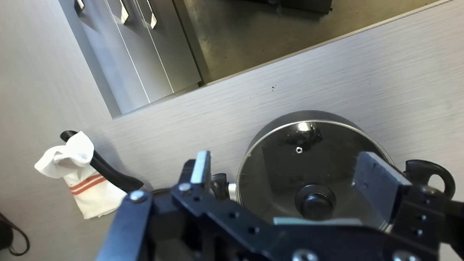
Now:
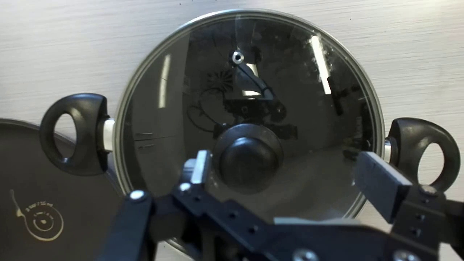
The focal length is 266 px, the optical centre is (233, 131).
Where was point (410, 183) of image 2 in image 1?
on the gripper
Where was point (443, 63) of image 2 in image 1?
[450, 99]
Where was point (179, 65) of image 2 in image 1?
[268, 153]
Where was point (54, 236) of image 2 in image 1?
hidden
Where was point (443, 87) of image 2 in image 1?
[453, 115]
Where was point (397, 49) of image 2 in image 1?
[410, 96]
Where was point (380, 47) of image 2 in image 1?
[397, 97]
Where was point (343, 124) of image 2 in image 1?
hidden
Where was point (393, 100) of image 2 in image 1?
[414, 130]
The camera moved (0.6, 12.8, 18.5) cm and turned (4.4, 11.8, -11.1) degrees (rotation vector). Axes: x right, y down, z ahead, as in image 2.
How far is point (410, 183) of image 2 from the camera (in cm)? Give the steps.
In image 1: it moves with the camera, so can't triangulate
Depth ≈ 12.3 cm
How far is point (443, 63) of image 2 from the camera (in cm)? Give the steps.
In image 1: (450, 99)
Lens distortion: small
With the camera's turn undone = (450, 99) rotated by (-4.4, -11.8, 11.1) degrees = (371, 154)
Shift in y = 154 - 63 = 91 px
Pixels from centre = 154 - 131 = 23 px
Depth = (focal length · move down - pixels from centre · move ahead) / shift = (266 · 12.8 - 23 · 18.5) / 91 = (3404.8 - 425.5) / 91 = 2979.3 / 91 = 32.7 cm
